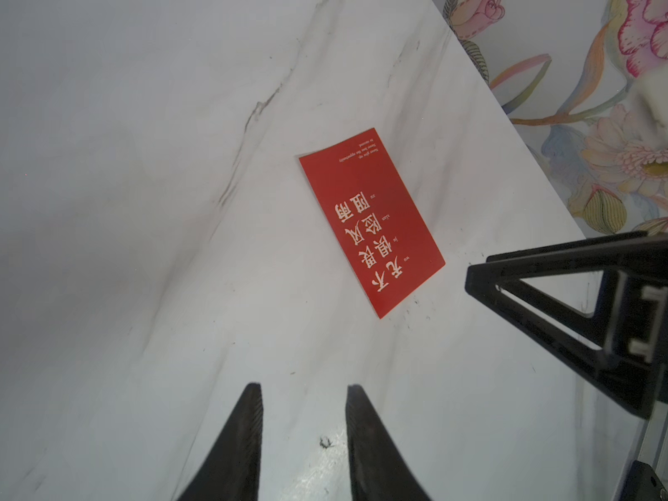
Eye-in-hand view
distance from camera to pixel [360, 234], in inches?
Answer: 9.8 inches
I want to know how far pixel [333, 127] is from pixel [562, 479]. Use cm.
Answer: 38.1 centimetres
